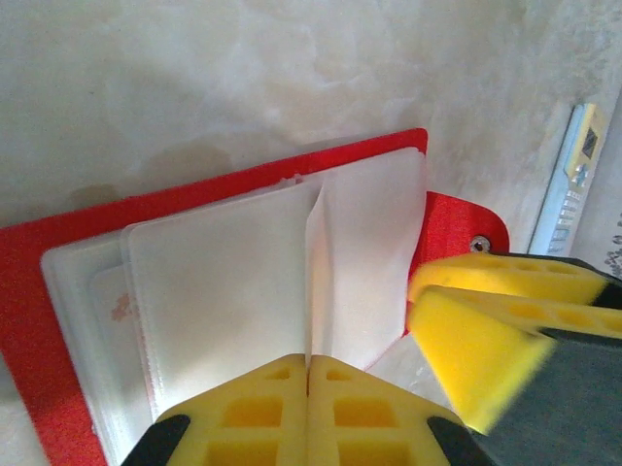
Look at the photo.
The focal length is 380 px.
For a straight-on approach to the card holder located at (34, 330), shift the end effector 0.06 m to the left and 0.02 m up.
